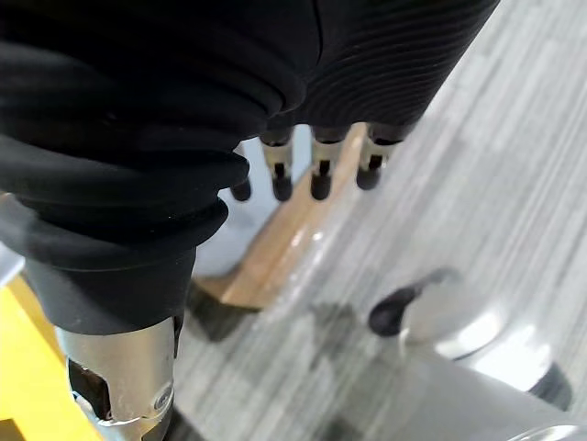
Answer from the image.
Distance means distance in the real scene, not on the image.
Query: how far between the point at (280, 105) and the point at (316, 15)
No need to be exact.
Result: 0.02 m.
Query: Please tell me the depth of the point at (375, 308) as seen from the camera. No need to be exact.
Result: 0.56 m.
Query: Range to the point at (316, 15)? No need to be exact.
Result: 0.05 m.
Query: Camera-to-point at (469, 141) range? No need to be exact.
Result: 0.60 m.
